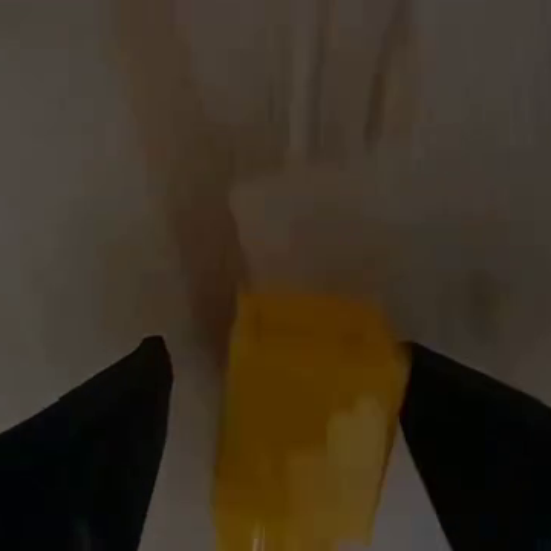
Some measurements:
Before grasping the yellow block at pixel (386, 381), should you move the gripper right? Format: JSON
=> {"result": true}
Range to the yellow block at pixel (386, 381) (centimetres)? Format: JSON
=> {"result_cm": 8.6}
